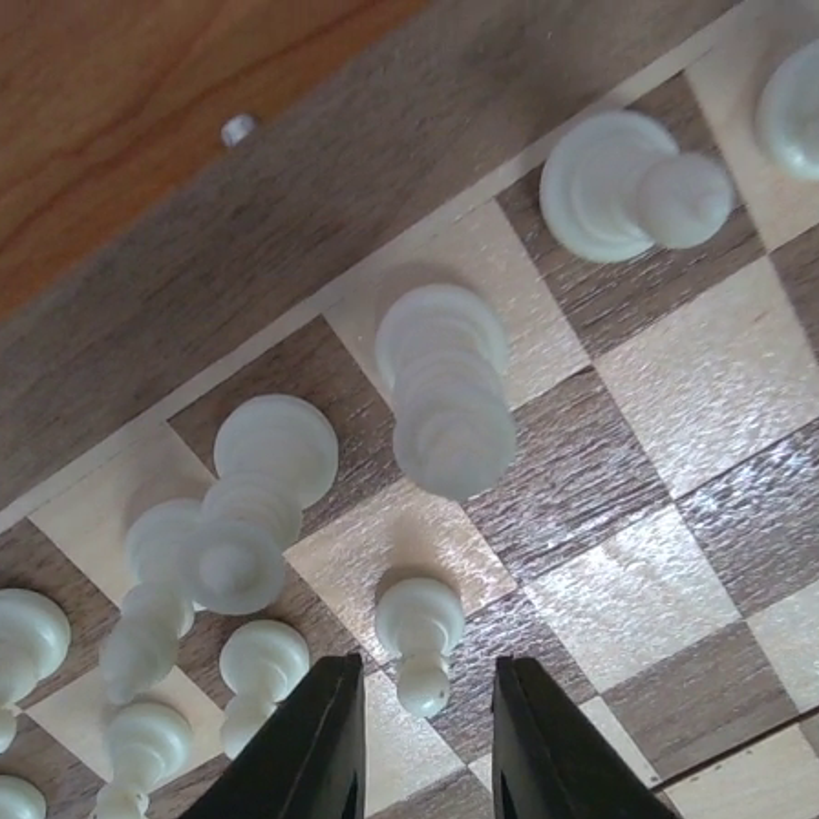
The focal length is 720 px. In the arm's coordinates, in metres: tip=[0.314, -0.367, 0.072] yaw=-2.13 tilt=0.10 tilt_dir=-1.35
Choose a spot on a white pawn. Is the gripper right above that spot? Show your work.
White pawn: at (419, 611)
Going straight down, the gripper lands at: (419, 574)
Gap right in the picture ≈ 0.000 m
Gap up in the picture ≈ -0.007 m
Picture right, in the arm's axes = (cos(yaw), sin(yaw)) = (cos(-2.13), sin(-2.13)) = (-0.531, -0.848)
Picture up, in the arm's axes = (-sin(yaw), cos(yaw)) = (0.848, -0.531)
Move = gap right × picture right + gap up × picture up = 0.000 × (-0.531, -0.848) + (-0.007) × (0.848, -0.531) = (-0.006, 0.004) m
New position = tip + move = (0.314, -0.367) + (-0.006, 0.004) = (0.308, -0.363) m
Distance to move = √((-0.006)² + 0.004²) = 0.007 m
Lined up (within 0.02 m)? 0.007 < 0.02, so yes
